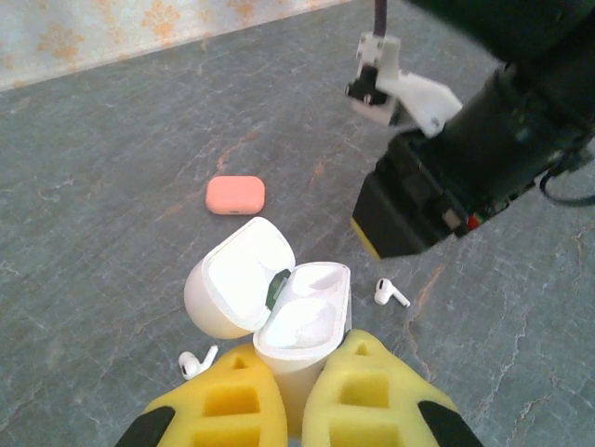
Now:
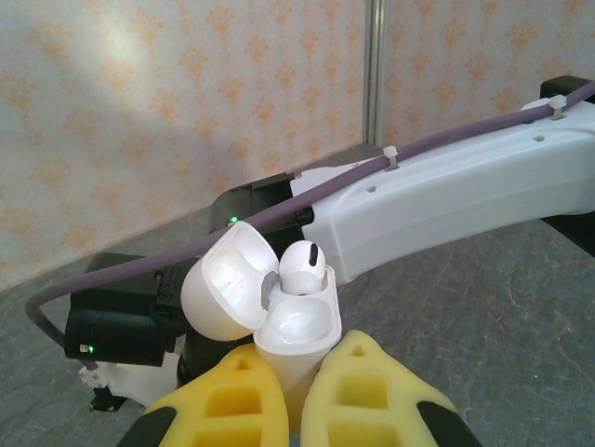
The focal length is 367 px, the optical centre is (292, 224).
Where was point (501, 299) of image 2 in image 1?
[585, 212]
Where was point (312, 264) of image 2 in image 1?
moved
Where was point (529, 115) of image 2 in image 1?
moved
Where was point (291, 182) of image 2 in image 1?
moved
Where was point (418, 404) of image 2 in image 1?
on the gripper
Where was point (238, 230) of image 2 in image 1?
moved
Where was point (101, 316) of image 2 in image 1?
moved
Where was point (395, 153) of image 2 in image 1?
moved
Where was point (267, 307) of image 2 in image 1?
moved
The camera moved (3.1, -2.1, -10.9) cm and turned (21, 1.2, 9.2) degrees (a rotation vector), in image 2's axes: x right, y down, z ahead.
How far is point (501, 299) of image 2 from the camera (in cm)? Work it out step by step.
Match in image 1: (585, 212)
Lens distortion: small
Corrected for the turn = (585, 212) rotated by (-21, -1.2, -9.2) degrees = (587, 301)
Shift in x = 587 − 501 = 86 px
Pixels from centre = 587 − 292 = 295 px
Depth = (focal length × move right − pixels from centre × move ahead) / shift = (367 × 3.1 − 295 × (-10.9)) / 86 = (1137.7 − (-3215.5)) / 86 = 4353.2 / 86 = 50.6 cm
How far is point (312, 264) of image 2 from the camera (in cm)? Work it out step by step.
Match in image 1: it moved, so can't triangulate
Depth ≈ 11.0 cm
